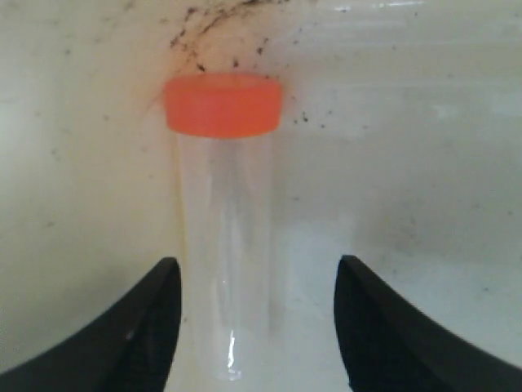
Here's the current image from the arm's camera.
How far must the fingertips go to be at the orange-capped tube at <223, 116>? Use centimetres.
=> 5.3 centimetres
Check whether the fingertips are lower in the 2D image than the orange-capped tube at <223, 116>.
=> yes
